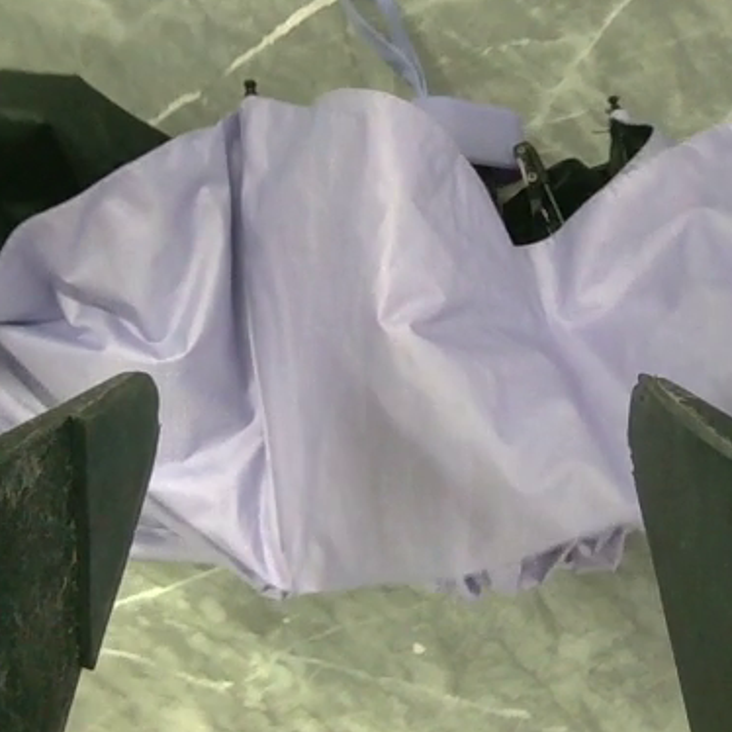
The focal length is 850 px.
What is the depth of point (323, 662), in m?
0.297
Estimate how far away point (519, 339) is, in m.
0.224
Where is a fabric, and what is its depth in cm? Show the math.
Position in the image: (394, 359)
Opposite edges: (376, 92), (496, 587)
Size in pixels = √((496 − 376)² + (587 − 92)²) = 509 px
Physical size ≈ 12.9 cm
Depth = focal length × physical size ÷ size in pixels = 850 × 12.9 ÷ 509 = 21.5 cm
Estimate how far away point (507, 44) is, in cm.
34.5
